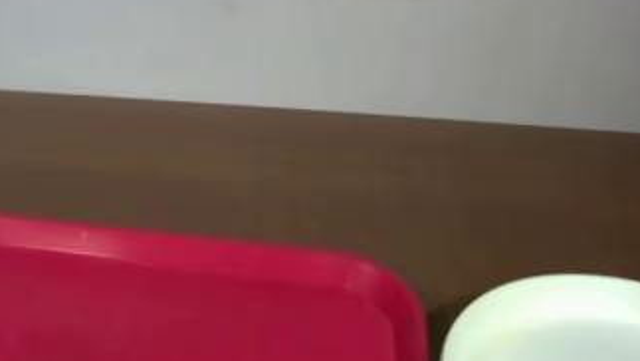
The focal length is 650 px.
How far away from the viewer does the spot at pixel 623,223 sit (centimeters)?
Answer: 49.4cm
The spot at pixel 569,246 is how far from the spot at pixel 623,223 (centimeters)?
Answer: 6.0cm
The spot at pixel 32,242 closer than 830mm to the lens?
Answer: Yes
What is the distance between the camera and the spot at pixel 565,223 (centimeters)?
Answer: 48.6cm
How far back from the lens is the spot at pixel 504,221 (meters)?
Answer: 0.480m
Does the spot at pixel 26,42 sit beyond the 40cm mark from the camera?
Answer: Yes
